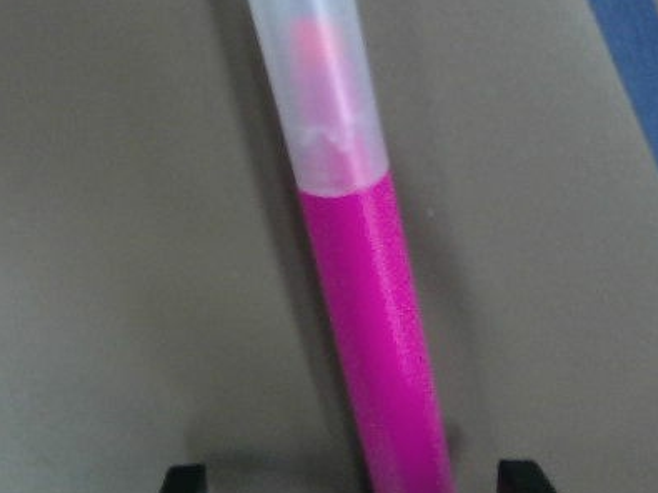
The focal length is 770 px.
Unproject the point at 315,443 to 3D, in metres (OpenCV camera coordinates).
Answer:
(-0.003, 0.039, 0.156)

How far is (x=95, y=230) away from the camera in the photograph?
0.430 feet

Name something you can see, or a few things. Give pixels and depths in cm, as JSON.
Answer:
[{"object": "pink pen", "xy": [370, 305], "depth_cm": 13.1}]

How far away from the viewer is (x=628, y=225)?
0.146 metres

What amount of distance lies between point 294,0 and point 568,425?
0.104 meters

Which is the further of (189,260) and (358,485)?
(358,485)

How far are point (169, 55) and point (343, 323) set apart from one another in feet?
0.176

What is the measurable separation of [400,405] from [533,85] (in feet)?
0.198

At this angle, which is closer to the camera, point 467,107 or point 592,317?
point 467,107

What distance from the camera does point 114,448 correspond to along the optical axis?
0.490ft

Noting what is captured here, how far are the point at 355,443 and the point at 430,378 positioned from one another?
23 millimetres

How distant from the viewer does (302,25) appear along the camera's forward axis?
113mm

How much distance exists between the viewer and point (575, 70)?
0.432 feet

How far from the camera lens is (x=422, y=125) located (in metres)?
0.132

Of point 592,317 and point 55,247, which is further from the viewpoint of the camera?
point 592,317

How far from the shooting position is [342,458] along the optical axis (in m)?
0.158

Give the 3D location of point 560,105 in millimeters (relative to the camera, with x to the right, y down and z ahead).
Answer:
(40, -24, 134)

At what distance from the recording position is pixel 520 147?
136 millimetres
